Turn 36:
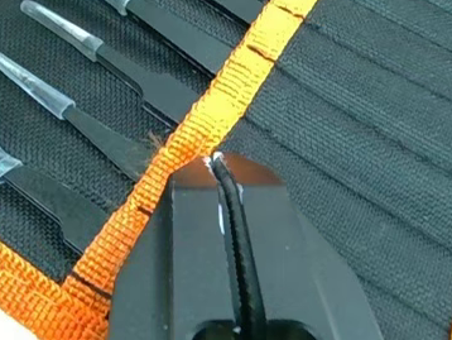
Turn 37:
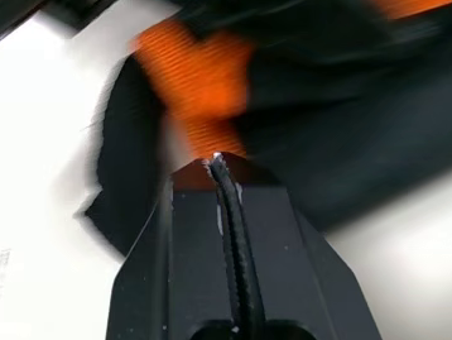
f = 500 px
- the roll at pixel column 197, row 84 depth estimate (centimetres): 11.1
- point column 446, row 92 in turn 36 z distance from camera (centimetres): 12.3
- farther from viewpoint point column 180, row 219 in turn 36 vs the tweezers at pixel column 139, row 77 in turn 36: tweezers at pixel column 139, row 77 in turn 36
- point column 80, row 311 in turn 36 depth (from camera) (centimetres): 9.2
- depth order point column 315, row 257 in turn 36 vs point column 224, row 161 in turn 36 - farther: point column 224, row 161 in turn 36
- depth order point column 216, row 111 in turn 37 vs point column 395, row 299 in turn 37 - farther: point column 216, row 111 in turn 37
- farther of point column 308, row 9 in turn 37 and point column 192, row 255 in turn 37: point column 308, row 9 in turn 37
